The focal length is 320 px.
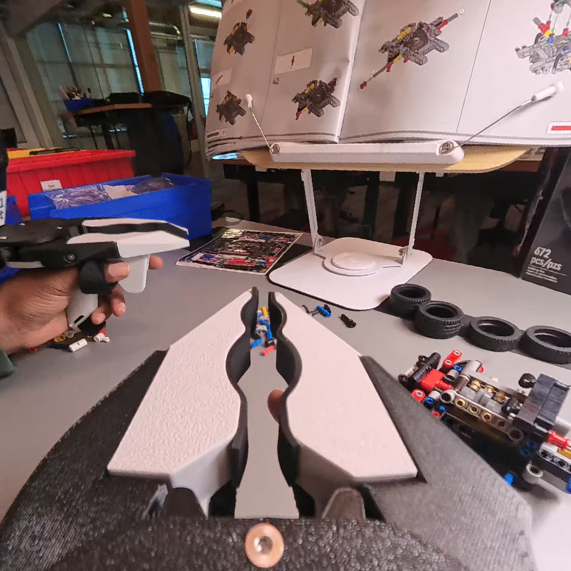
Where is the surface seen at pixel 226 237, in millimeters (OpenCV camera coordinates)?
(-123, -90, 648)

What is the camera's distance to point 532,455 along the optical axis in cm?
18.2

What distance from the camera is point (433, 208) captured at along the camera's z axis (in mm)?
2593

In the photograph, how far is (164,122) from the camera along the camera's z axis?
11.178ft

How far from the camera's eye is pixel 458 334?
335 millimetres

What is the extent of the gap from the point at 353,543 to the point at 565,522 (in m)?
0.214

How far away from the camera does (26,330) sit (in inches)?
11.25

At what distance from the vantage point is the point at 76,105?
3353 millimetres

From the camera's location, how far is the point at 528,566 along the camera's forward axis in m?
0.049

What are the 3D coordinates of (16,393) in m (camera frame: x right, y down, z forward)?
(-0.248, 0.100, 0.267)

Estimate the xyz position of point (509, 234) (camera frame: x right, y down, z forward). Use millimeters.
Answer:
(1416, -296, 2191)

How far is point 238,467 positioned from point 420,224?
2.650 metres

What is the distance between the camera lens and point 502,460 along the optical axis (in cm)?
19.9

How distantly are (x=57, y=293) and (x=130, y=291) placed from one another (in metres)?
0.063

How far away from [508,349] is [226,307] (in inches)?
11.99

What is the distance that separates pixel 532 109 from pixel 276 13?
12.06 inches

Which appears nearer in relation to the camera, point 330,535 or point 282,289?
point 330,535

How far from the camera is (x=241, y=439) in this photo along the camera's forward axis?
0.222 ft

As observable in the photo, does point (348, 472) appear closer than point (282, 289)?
Yes

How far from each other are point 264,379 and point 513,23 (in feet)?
1.257
